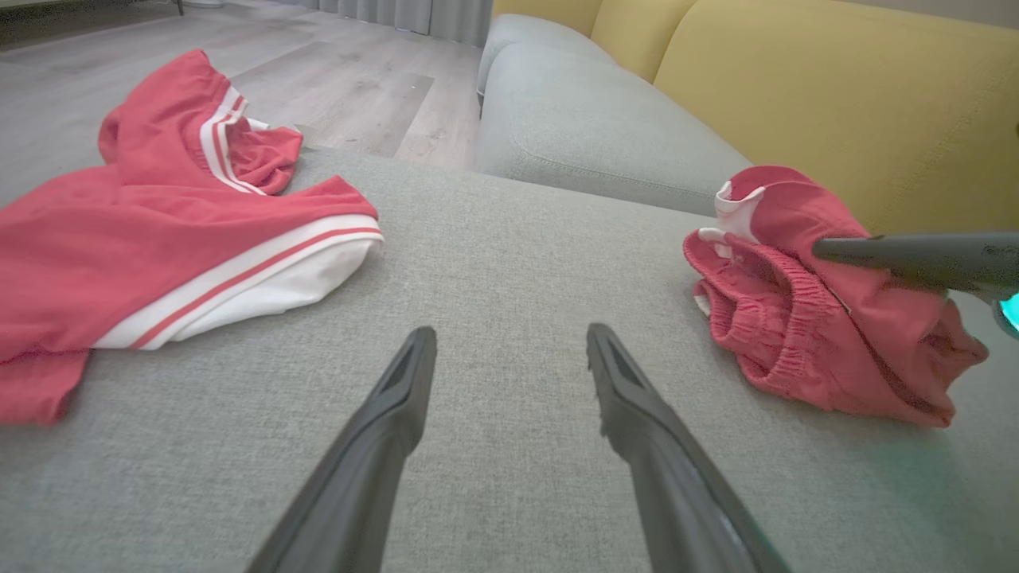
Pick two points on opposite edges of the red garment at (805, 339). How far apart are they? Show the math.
True size ≈ 8.3 cm
Endpoints: (761, 388), (869, 269)
Size in pixels = √((869 - 761)² + (388 - 269)²) = 161 px
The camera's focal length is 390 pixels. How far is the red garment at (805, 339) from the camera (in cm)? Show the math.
Distance from the camera = focal length × true size / size in pixels = 390 × 8.3 / 161 = 20.1 cm
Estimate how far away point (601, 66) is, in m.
1.245
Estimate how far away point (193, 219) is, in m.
0.194
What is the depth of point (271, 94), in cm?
146.5
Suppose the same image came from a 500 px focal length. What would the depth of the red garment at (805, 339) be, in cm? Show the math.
Distance from the camera = focal length × true size / size in pixels = 500 × 8.3 / 161 = 25.8 cm
